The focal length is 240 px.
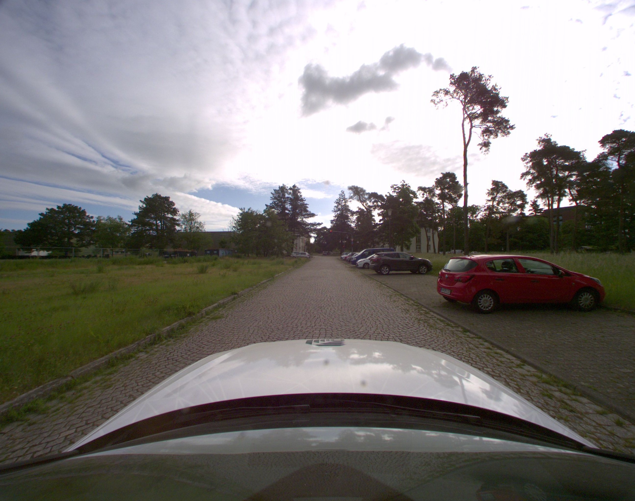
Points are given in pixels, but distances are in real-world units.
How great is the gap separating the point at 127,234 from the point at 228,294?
85.5 m

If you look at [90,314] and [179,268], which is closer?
[90,314]

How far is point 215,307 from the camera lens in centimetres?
683

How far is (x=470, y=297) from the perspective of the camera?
608 cm

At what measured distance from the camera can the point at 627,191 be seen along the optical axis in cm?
3526

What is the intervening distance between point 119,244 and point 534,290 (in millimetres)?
94148

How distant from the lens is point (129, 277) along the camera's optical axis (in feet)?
46.2

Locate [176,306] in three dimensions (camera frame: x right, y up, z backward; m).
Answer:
(-3.63, -1.43, -5.95)

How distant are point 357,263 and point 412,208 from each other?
131 feet

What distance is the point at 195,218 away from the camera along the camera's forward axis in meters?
71.4

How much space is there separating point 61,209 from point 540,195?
12259 centimetres

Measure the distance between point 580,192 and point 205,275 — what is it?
2327 inches

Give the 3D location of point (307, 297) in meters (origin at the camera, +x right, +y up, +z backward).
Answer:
(-0.46, -1.57, -7.76)

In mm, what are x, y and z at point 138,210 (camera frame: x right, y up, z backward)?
(-50448, 10638, -65453)

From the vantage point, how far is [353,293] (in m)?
8.61

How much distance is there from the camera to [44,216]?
70276 millimetres

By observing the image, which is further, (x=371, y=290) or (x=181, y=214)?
(x=181, y=214)

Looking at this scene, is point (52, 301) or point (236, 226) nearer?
point (52, 301)

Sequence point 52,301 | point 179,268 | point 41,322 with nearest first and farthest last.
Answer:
point 41,322 → point 52,301 → point 179,268

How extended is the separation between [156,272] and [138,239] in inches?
2304

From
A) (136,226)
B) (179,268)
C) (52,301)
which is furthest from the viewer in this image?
(136,226)

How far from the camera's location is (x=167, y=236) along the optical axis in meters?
68.2

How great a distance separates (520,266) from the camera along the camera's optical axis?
6.16 metres
